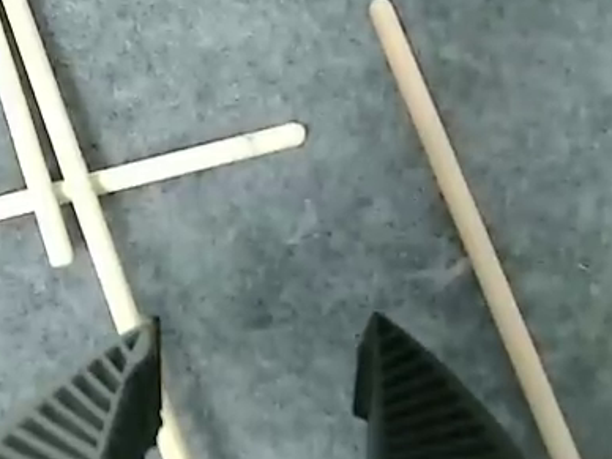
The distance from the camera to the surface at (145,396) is 11.6 centimetres.
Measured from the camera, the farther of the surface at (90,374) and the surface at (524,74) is the surface at (524,74).
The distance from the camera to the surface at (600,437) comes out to 17.0 centimetres.
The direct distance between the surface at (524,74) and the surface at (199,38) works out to 7.8 centimetres.
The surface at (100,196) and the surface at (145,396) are 6.6 centimetres apart.
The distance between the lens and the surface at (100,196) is 16.7 centimetres.
